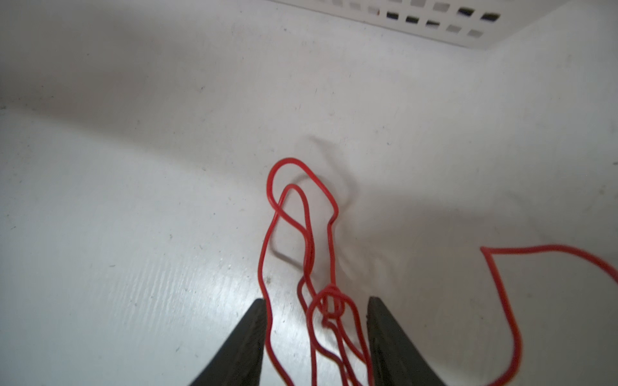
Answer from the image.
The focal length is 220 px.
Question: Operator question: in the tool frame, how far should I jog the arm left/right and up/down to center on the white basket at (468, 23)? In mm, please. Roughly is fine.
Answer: Aligning the claw with the white basket at (468, 23) in the gripper's frame takes 76 millimetres to the right and 107 millimetres up.

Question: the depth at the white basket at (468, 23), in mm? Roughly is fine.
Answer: The depth is 105 millimetres.

